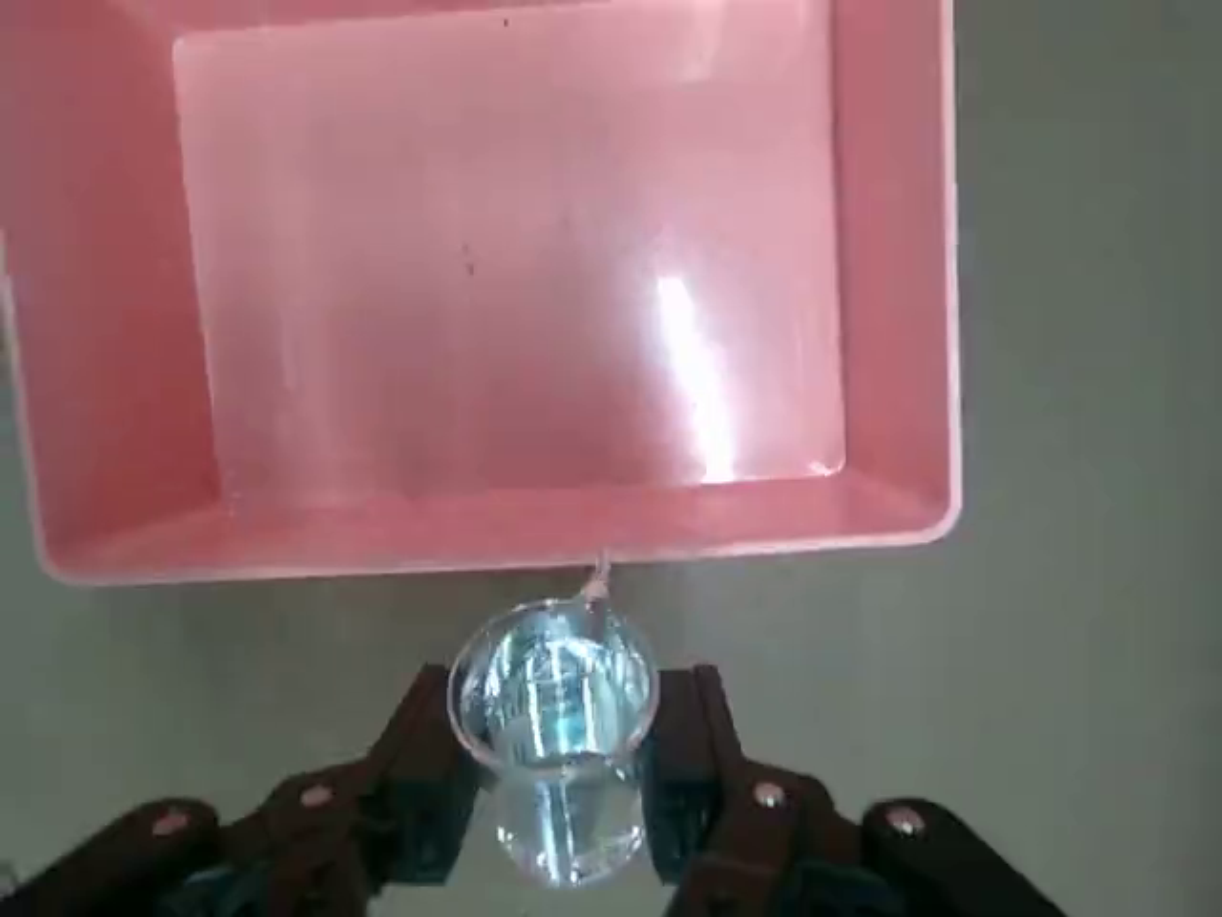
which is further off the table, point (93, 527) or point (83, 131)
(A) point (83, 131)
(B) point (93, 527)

B

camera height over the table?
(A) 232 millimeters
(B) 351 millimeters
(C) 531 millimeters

B

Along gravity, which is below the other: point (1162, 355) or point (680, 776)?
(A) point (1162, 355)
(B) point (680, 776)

A

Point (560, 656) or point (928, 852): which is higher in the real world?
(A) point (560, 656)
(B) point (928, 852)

B

